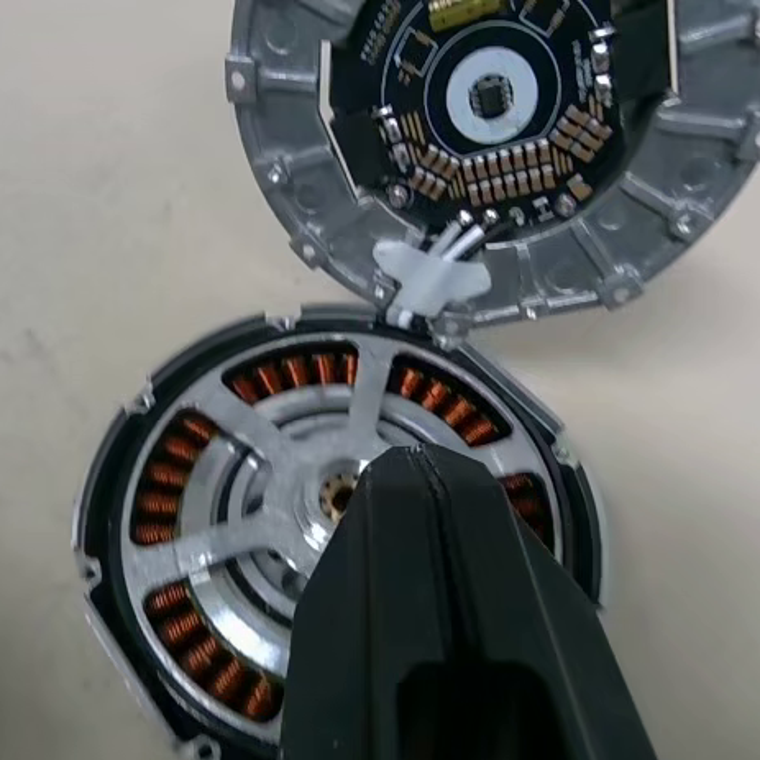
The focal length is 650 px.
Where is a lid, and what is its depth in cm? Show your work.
Location: (483, 163)
Endpoints: (253, 171), (750, 171)
Apparent size = 750 - 253 = 497 px
Actual size ≈ 9.0 cm
Depth = focal length × actual size / apparent size = 650 × 9.0 / 497 = 11.8 cm
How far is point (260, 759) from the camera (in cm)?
9.7
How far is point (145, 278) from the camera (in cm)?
18.1
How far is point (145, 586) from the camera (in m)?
0.110
